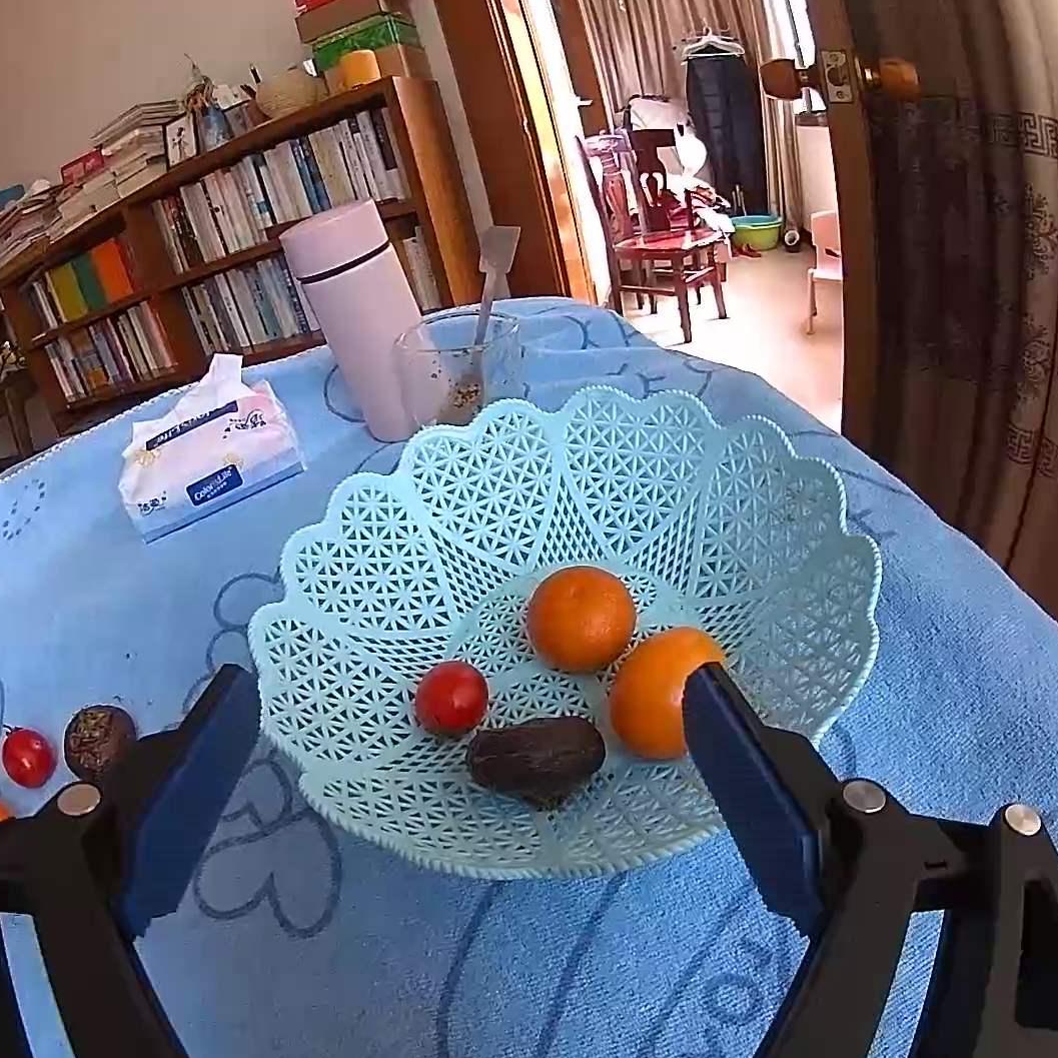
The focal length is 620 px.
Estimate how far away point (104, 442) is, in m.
0.501
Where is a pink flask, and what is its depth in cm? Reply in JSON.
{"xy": [353, 324], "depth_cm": 36.7}
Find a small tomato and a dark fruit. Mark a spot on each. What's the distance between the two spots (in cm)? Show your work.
Small tomato: at (450, 697), depth: about 20.4 cm
Dark fruit: at (536, 760), depth: about 16.5 cm
Difference in the image plane: about 2.6 cm
Depth difference = 20.4 - 16.5 = 3.9 cm
Total distance = sqrt(difference in the image plane^2 + depth difference^2) = sqrt(2.6^2 + 3.9^2) = 4.7 cm
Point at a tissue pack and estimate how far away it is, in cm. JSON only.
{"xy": [213, 464], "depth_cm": 37.9}
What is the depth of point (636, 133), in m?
2.516
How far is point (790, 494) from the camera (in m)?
0.210
